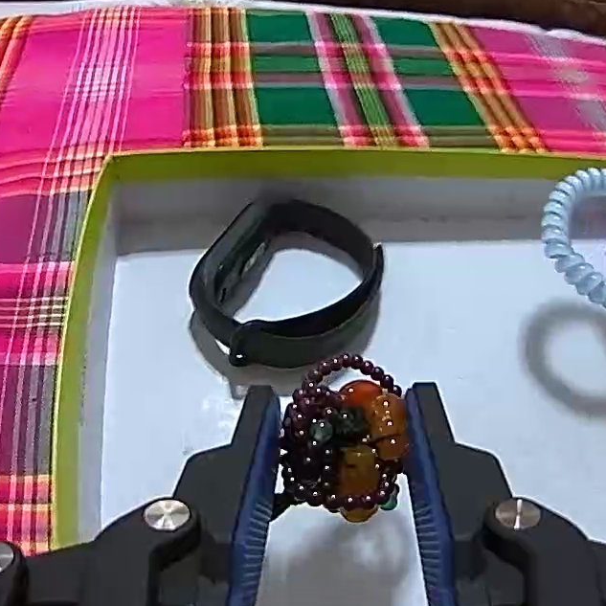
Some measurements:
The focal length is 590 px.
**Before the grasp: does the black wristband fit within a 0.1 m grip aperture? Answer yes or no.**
yes

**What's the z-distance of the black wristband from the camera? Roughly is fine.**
0.17 m

